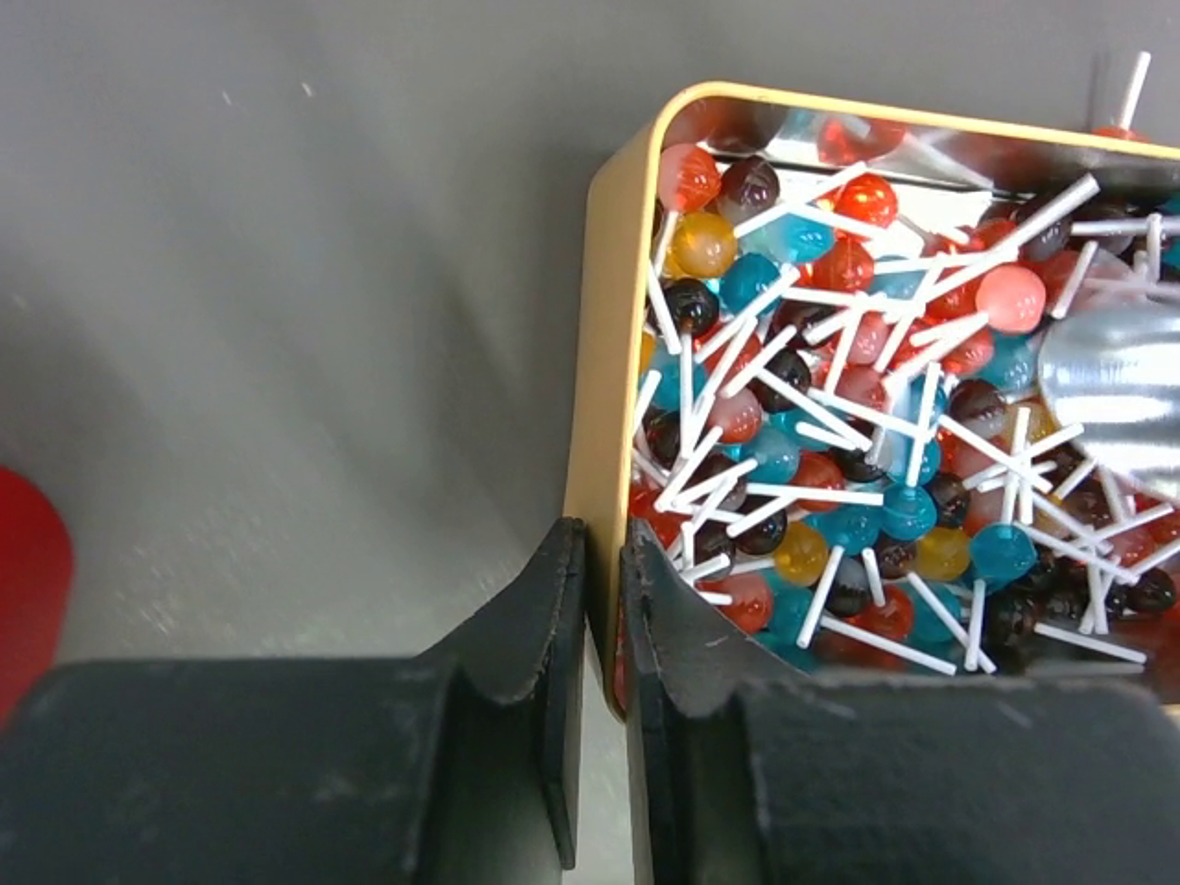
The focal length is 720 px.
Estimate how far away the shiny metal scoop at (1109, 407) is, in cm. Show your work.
Physical span: about 3.9 cm
Edges: (1109, 308), (1109, 467)
Apparent span = 467 - 308 = 159 px
Depth = focal length * physical span / apparent span = 720 * 3.9 / 159 = 17.7 cm
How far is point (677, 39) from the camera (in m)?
0.162
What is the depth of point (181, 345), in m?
0.141
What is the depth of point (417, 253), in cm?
15.2
